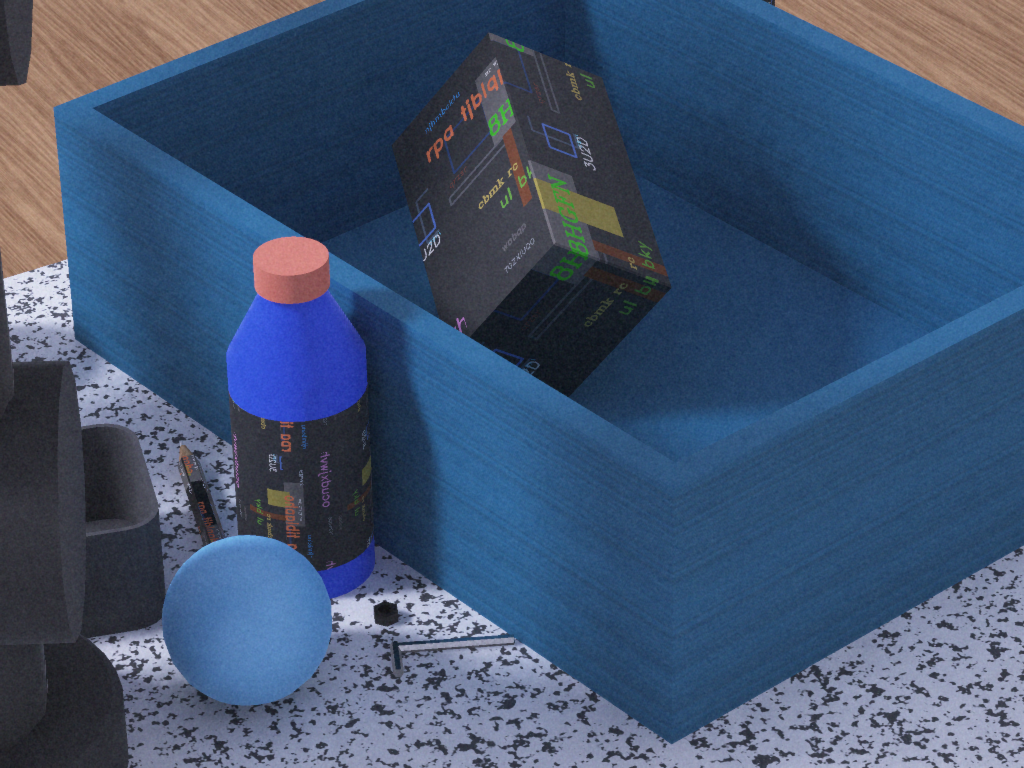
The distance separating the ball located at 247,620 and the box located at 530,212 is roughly 0.25 meters.
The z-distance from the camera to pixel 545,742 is 1.47 meters.
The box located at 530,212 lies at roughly 1.60 meters from the camera.
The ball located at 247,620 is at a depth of 1.45 meters.
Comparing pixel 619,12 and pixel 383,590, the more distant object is pixel 619,12.
